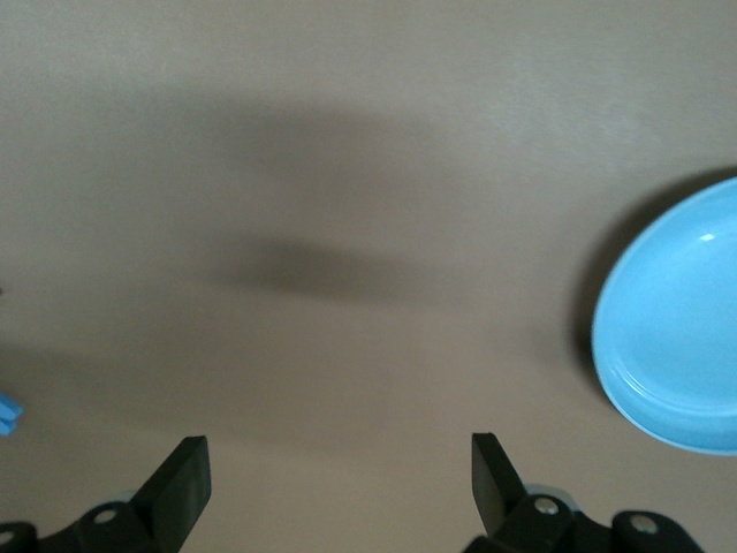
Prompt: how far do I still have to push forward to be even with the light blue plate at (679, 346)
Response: Approximately 142mm.

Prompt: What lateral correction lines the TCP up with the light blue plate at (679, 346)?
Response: Should be 227mm right.

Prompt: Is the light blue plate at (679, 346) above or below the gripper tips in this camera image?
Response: In the camera image, the light blue plate at (679, 346) is above the gripper tips.

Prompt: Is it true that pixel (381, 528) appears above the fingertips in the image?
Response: No.

